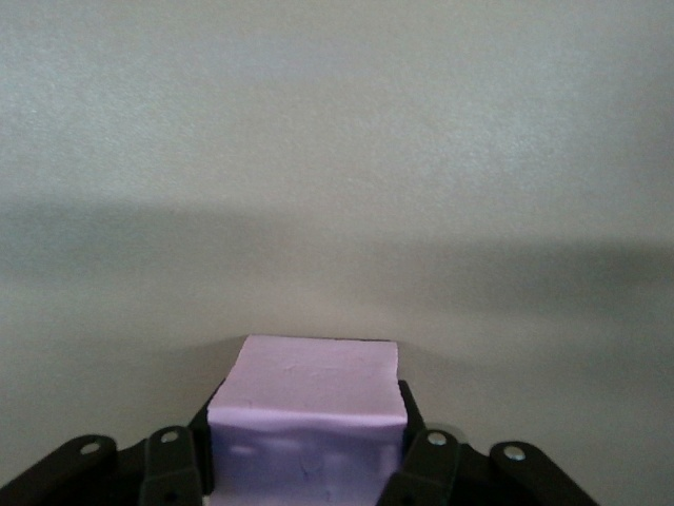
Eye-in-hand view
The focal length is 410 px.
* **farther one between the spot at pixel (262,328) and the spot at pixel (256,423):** The spot at pixel (262,328).
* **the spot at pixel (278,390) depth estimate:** 0.132 m.
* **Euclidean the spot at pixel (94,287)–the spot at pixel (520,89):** 0.193 m.
